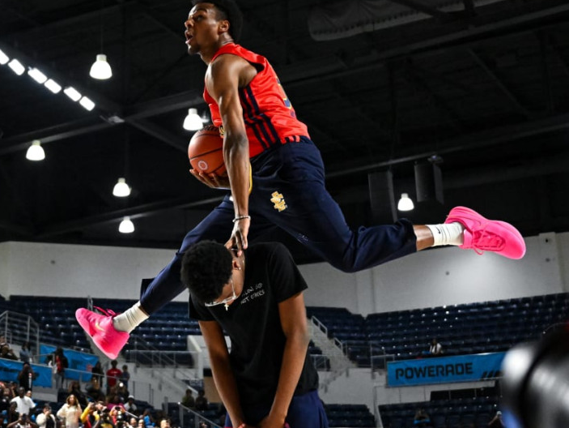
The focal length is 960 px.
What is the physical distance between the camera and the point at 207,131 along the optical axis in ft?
15.4

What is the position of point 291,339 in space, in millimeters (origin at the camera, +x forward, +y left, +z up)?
(3502, -26, -455)

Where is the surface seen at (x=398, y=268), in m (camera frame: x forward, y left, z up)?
(30.74, -3.63, -1.73)

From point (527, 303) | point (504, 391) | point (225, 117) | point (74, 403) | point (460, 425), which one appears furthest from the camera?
point (527, 303)

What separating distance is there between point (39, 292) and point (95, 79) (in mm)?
9688

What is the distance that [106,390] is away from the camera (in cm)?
2312

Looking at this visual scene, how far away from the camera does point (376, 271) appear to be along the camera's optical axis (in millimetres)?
31209

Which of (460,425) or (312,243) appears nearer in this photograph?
(312,243)

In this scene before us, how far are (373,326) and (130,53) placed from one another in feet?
44.5

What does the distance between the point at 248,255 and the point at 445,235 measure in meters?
1.42

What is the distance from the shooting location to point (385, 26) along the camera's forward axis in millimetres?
16393

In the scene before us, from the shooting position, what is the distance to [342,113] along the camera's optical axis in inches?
936

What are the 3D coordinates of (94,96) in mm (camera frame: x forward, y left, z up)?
(17576, 3538, 2190)

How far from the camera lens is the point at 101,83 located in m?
21.2

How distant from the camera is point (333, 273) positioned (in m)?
31.4

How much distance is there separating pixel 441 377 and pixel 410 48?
37.4 feet

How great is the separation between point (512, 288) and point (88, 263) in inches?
508

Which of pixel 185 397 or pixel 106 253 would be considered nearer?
pixel 185 397

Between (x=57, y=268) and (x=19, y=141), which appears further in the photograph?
(x=57, y=268)

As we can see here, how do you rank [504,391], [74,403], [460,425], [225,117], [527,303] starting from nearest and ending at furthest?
[504,391], [225,117], [74,403], [460,425], [527,303]

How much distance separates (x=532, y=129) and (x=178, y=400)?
1176 centimetres

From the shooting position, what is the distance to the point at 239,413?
141 inches

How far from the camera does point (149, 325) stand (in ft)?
90.7
